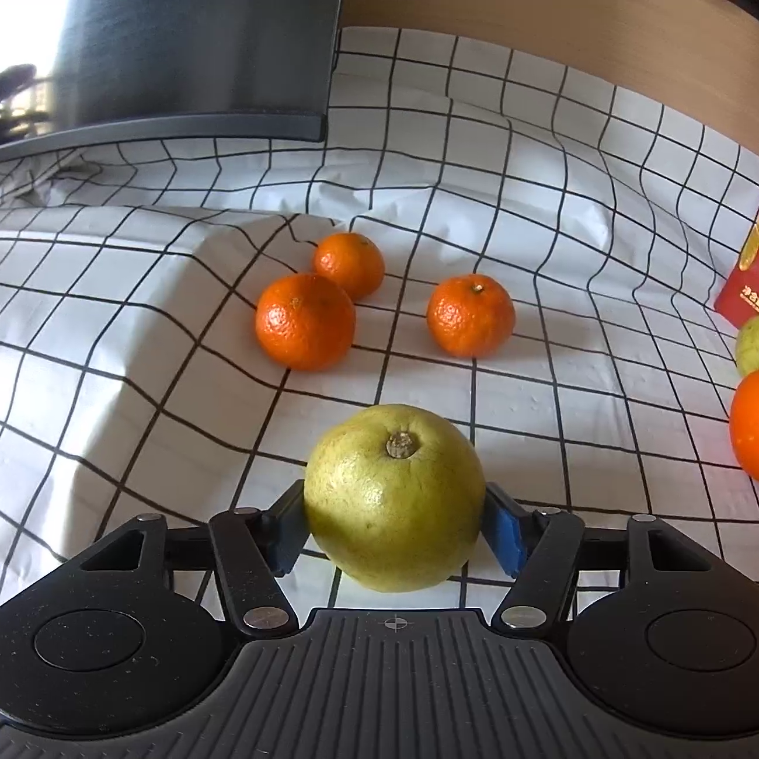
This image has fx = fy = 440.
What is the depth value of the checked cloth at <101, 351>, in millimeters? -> About 162 millimeters from the camera.
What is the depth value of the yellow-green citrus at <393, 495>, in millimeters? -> About 106 millimeters from the camera.
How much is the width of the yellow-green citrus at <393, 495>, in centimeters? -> About 5.0 centimeters, judging by the image.
